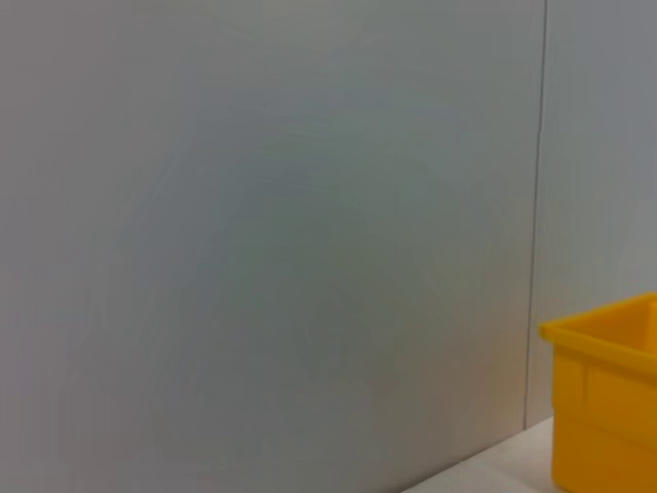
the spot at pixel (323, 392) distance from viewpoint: 38.4 centimetres
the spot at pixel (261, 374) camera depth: 35.4 centimetres
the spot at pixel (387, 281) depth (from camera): 40.3 centimetres
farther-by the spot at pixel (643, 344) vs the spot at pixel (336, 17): 13.7 centimetres
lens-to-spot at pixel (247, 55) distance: 32.1 centimetres
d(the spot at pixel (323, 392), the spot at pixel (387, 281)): 8.1 centimetres
